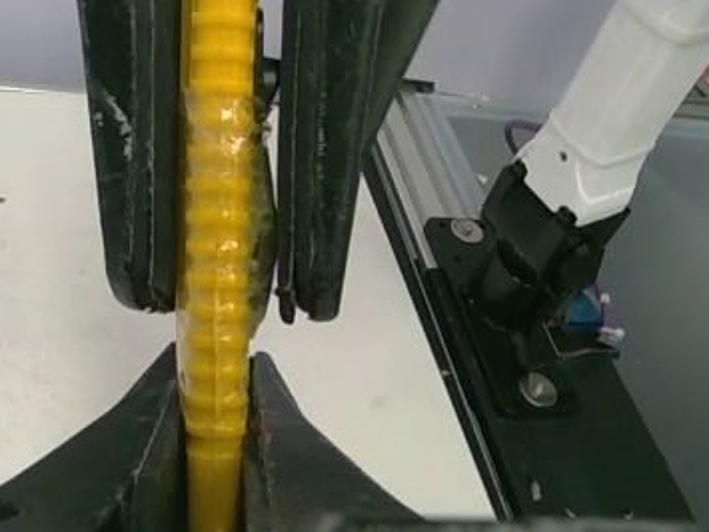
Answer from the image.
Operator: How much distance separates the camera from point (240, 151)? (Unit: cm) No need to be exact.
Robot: I'd estimate 9 centimetres.
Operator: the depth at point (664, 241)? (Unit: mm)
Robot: Depth: 813 millimetres.
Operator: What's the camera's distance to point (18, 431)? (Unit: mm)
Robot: 466 millimetres, roughly.
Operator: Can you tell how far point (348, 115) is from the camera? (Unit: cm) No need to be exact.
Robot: The depth is 11 centimetres.
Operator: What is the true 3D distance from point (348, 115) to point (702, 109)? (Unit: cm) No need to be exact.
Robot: About 102 centimetres.
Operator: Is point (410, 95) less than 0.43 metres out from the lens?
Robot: No.
